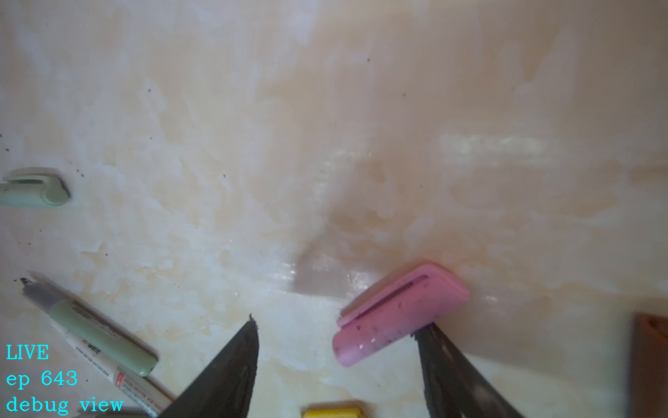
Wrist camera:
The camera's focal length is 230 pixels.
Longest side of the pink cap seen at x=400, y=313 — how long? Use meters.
0.06
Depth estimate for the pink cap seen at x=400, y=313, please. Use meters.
0.09
